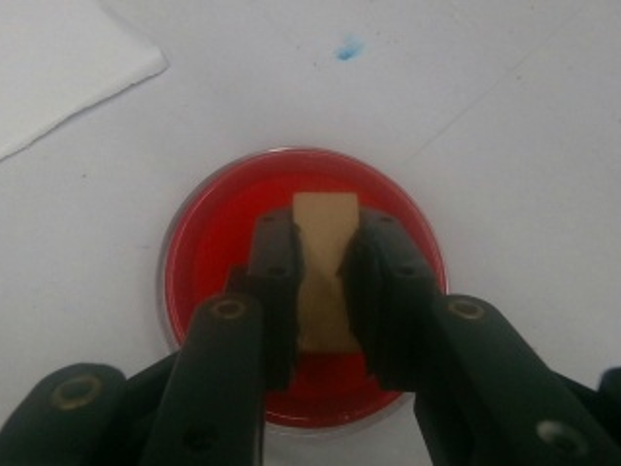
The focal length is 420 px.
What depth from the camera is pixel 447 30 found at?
0.561 feet

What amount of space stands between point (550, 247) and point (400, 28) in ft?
0.325

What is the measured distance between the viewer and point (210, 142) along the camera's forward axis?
137mm

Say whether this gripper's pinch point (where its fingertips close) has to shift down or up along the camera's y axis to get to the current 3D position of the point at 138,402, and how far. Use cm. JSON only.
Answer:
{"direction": "down", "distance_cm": 1.9}

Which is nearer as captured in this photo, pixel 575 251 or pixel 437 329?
pixel 437 329

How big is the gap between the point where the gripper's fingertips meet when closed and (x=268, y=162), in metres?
0.032

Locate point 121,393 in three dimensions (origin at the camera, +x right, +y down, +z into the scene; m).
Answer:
(-0.027, 0.022, 0.057)

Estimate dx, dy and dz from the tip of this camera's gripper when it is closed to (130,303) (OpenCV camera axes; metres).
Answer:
(-0.054, 0.014, 0.004)

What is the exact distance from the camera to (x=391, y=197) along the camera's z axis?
0.407 feet

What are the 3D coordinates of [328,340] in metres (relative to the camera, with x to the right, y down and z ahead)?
(0.004, 0.023, 0.091)

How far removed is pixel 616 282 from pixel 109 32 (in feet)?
0.635

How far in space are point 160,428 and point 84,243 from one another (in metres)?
0.088

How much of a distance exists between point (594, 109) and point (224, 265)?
0.156m

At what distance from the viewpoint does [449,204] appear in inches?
5.68

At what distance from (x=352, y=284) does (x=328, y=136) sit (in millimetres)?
69

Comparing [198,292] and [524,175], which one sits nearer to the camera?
[198,292]

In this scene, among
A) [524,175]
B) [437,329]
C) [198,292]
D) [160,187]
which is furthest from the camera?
[524,175]

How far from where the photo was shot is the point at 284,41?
0.156 m

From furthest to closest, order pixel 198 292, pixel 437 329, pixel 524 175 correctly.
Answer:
pixel 524 175
pixel 198 292
pixel 437 329

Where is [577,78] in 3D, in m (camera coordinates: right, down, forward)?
(0.106, -0.062, 0.173)

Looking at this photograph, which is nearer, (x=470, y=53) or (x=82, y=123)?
(x=82, y=123)

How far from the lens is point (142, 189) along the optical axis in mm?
128

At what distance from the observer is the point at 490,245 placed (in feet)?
0.465

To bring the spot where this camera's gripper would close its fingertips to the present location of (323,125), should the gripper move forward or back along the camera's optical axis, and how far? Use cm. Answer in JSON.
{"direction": "forward", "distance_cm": 3.4}

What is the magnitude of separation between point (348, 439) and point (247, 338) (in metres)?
0.067

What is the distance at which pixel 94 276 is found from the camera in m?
0.117

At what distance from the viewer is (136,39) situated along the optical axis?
14.5cm
